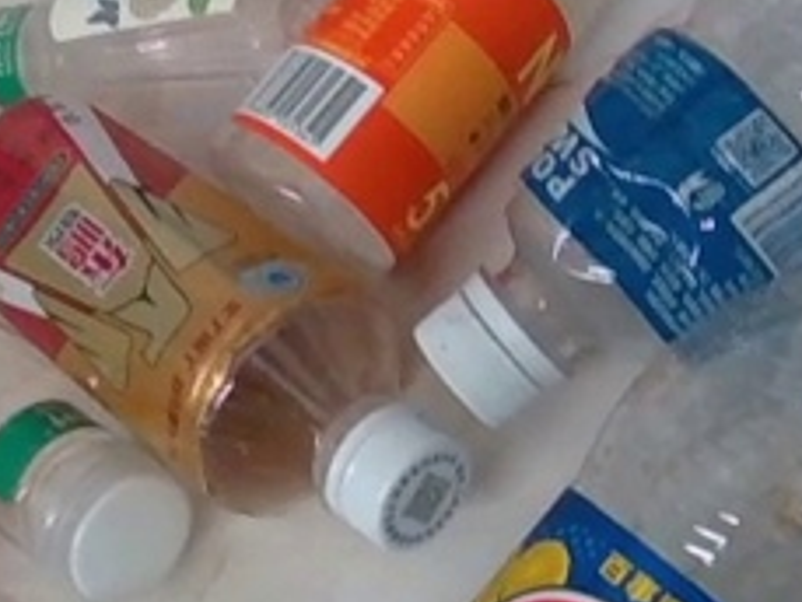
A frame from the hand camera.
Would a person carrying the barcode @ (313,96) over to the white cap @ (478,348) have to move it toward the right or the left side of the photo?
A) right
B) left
A) right
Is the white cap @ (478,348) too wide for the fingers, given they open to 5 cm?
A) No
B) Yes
A) No
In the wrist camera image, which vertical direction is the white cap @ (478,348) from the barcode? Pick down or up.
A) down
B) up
A) down
